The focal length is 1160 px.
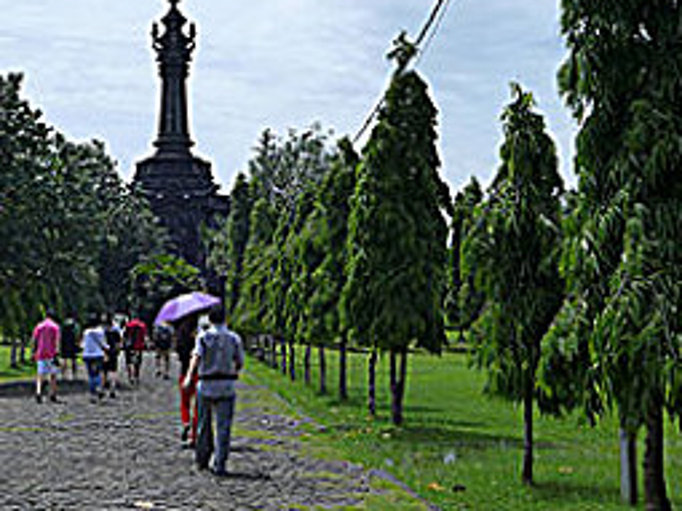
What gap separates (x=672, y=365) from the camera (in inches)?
375

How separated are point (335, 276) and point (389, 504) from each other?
46.6 feet

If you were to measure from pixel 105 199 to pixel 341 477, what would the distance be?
5921 centimetres

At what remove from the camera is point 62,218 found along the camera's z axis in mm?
34030

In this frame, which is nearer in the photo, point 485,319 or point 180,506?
point 180,506

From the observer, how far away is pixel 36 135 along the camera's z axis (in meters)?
33.9

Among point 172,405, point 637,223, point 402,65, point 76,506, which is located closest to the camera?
point 637,223

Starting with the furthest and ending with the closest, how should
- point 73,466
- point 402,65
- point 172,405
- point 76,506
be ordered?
1. point 172,405
2. point 402,65
3. point 73,466
4. point 76,506

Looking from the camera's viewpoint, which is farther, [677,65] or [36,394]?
[36,394]

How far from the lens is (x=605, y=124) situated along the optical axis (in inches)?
429

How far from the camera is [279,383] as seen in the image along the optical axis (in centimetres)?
3779

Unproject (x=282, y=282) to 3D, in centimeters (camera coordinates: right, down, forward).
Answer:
(-194, 87, 3783)

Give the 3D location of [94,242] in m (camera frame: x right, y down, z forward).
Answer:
(-8.00, -0.41, 37.03)

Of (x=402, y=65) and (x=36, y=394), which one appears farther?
(x=36, y=394)

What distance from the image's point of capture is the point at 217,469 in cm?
1491

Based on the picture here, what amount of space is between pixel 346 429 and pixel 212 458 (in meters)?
5.90

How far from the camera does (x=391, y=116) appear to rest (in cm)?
2260

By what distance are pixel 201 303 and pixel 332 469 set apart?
6215 millimetres

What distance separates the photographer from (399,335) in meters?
22.2

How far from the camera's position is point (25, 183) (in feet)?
107

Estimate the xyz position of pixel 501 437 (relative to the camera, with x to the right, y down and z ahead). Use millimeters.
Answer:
(2851, 3291, 21920)

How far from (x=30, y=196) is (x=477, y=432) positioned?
16050 millimetres

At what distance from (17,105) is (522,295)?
22.5 metres
